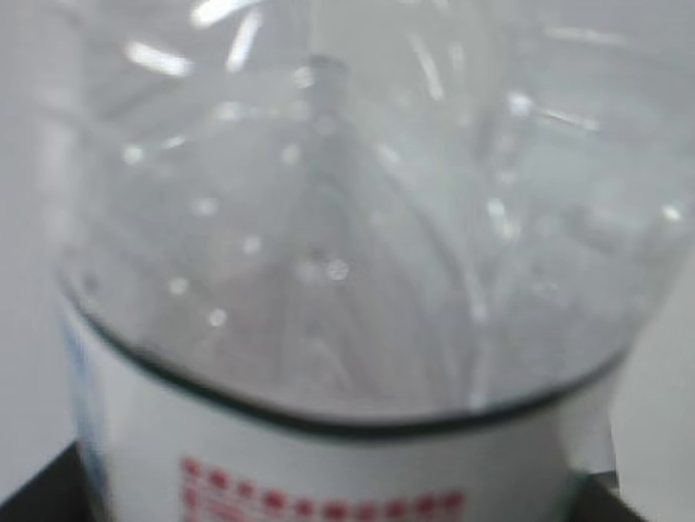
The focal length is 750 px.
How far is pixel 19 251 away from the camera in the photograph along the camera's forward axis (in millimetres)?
319

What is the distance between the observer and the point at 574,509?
9.1 cm

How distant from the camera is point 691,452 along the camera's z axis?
1.128ft

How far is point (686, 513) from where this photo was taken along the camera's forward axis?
1.163ft

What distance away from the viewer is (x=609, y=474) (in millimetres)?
392

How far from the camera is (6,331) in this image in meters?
0.320

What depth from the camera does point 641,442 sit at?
1.239 ft
